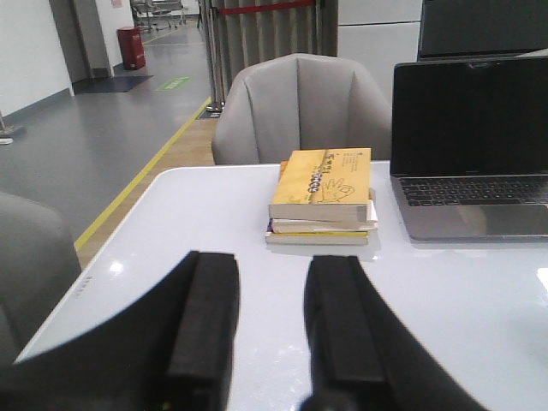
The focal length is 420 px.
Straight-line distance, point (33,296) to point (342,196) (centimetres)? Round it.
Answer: 55 cm
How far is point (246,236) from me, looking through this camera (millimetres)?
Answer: Close to 665 mm.
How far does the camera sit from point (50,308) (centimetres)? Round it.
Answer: About 75 cm.
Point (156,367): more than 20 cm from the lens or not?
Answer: no
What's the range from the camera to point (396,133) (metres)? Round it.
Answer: It's about 0.77 m away.
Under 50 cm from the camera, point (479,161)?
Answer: no
